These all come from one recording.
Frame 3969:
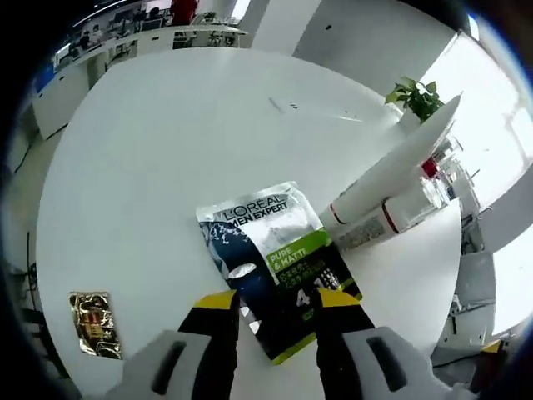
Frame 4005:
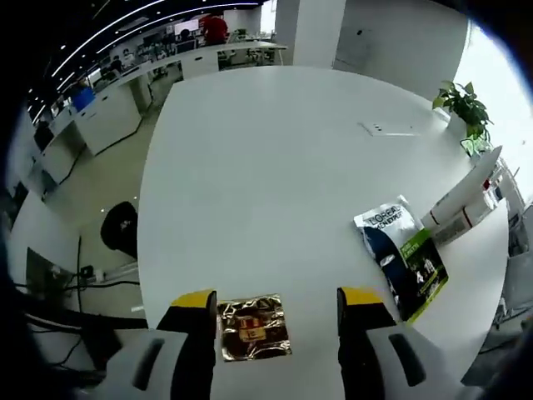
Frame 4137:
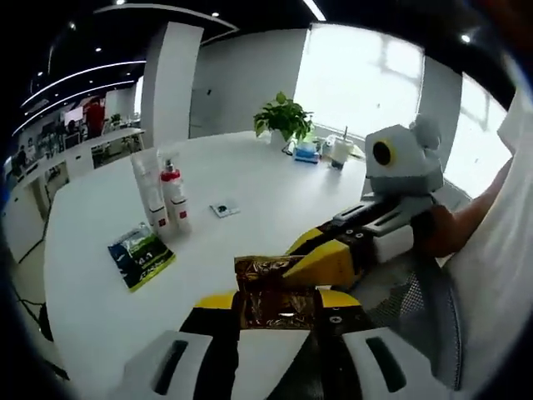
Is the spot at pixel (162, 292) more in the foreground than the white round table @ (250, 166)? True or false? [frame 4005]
True
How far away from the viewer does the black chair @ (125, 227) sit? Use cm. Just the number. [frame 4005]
75.4
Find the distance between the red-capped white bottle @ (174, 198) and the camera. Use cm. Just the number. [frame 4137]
28.9
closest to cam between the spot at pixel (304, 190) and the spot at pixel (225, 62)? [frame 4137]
spot at pixel (304, 190)
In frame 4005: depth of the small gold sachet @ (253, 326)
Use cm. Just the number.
12.6
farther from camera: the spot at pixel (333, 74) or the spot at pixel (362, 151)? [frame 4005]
spot at pixel (333, 74)
